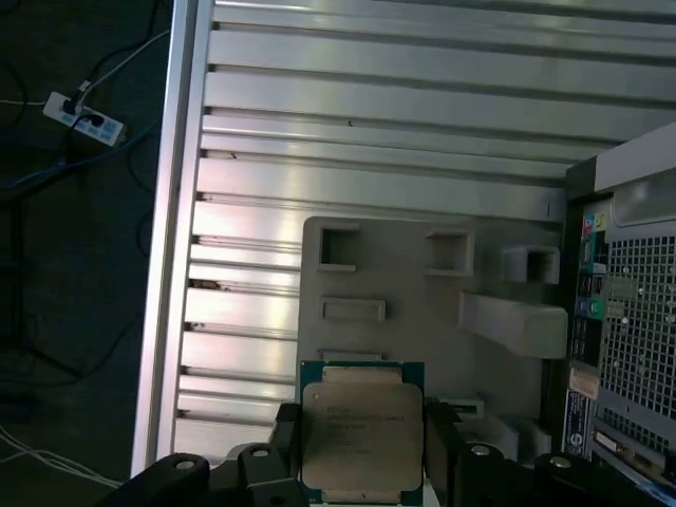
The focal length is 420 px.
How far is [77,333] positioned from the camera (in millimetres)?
1197

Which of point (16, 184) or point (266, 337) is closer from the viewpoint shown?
point (266, 337)

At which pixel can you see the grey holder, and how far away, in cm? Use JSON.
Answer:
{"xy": [423, 318], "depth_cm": 36.8}

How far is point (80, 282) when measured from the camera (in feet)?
3.924

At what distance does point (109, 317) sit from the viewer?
1194 mm

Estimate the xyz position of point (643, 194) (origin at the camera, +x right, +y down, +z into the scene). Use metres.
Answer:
(0.214, -0.045, 0.287)

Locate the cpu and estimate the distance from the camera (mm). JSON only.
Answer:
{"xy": [361, 428], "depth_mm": 145}

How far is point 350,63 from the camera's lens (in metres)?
0.379

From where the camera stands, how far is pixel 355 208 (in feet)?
1.240

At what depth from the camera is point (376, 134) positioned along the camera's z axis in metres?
0.378

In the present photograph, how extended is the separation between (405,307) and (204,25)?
1.029ft

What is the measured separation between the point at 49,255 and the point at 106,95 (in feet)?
1.610

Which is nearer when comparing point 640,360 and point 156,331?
point 640,360

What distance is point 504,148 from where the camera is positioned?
376 mm

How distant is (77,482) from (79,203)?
81.2 cm

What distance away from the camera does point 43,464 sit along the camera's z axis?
3.963 feet

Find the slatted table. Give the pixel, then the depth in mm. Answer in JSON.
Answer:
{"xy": [370, 106], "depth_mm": 378}

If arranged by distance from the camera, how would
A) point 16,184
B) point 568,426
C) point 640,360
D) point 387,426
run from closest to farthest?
point 387,426 → point 640,360 → point 568,426 → point 16,184

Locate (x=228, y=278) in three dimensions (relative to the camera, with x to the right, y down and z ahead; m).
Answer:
(-0.097, 0.017, 0.379)

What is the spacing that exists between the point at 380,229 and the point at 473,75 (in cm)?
16.5
